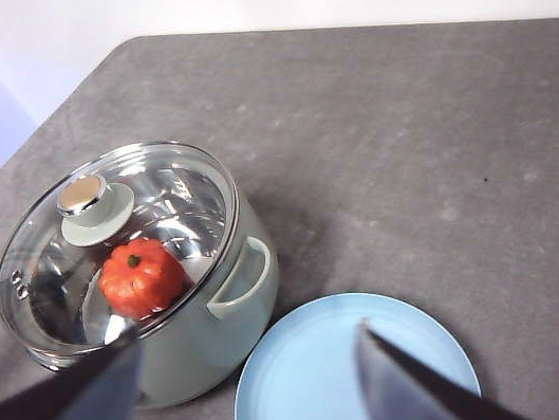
Relative to my fingertips, how far to the side is the orange-red pumpkin near (143, 276)?
1. 100 millimetres right
2. 100 millimetres left
2
Would a 500 millimetres advance of the TCP along its approach vector fall short of the orange-red pumpkin near (143, 276)?
1. No
2. Yes
1
